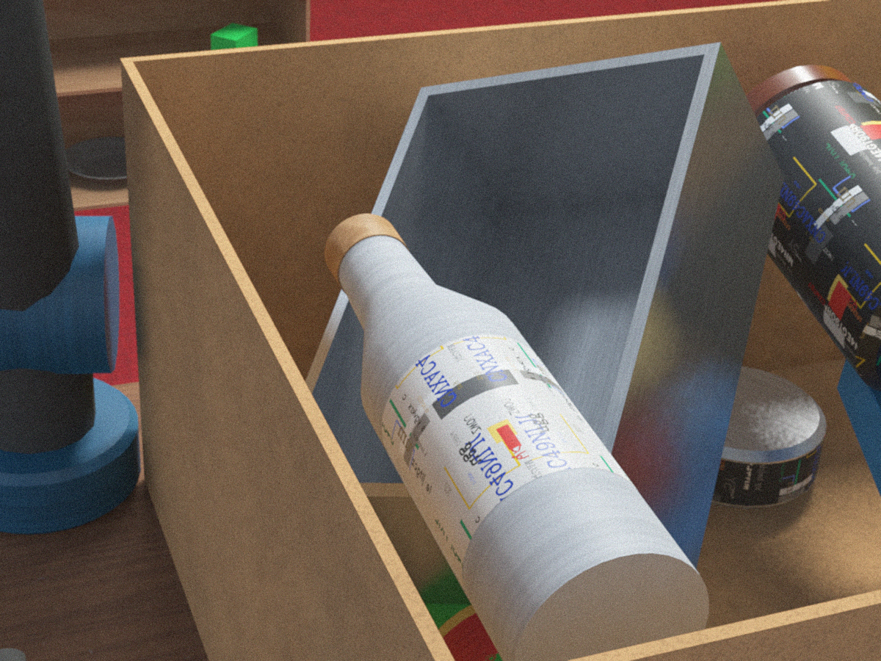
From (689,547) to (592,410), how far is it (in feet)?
0.287

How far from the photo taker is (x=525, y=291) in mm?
710

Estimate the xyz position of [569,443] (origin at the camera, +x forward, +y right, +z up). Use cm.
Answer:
(48.1, 3.8, -3.4)

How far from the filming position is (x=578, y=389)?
0.661 meters

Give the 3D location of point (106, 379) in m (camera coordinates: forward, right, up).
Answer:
(1.998, -0.412, -0.060)

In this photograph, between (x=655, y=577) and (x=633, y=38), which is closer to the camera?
(x=655, y=577)

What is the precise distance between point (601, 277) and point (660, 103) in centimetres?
8.0

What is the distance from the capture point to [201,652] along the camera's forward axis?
69.5 cm

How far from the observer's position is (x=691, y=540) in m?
0.584

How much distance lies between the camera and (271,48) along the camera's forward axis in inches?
27.73

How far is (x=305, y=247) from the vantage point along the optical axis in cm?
76.0

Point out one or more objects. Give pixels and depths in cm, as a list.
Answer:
- jar (829, 203): 69.2 cm

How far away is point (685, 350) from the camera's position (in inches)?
23.11

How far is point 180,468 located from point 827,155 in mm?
310

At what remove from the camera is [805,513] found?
31.33 inches

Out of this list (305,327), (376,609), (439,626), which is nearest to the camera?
(376,609)

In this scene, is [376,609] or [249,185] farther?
[249,185]

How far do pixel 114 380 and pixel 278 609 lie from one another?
4.918ft
